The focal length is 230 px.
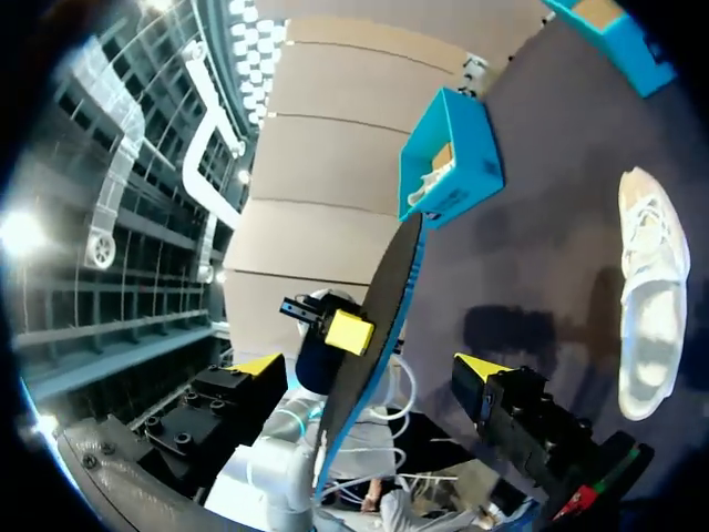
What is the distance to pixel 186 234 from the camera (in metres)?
4.621

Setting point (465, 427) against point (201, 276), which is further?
point (201, 276)

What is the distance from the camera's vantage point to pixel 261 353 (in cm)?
174.5

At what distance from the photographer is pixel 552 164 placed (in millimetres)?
305

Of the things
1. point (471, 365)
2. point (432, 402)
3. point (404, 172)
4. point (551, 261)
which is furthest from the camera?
point (404, 172)

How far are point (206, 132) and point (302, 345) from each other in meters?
5.642

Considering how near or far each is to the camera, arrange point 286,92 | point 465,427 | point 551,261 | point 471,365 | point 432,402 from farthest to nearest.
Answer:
point 286,92, point 432,402, point 465,427, point 551,261, point 471,365

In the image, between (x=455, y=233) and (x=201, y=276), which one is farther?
(x=201, y=276)

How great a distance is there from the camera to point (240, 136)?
5.071 metres

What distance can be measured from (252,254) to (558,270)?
5.768ft

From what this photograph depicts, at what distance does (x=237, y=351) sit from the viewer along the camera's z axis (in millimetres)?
1715

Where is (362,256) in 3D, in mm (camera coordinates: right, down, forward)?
(-53, -125, 1797)

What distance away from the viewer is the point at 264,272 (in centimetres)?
155.7

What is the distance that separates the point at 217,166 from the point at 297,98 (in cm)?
509.7

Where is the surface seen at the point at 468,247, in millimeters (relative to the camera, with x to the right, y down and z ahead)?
(269, -69, 598)

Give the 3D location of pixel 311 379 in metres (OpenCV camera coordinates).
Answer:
(-0.064, 0.117, 0.233)

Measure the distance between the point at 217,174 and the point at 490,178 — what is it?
22.816ft

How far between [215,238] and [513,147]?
7240 mm

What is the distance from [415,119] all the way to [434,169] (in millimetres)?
1452

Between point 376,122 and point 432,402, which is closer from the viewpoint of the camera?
point 432,402

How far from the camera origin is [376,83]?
164.0 centimetres

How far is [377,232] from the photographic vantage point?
192.2 cm

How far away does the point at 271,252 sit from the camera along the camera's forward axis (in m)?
1.633
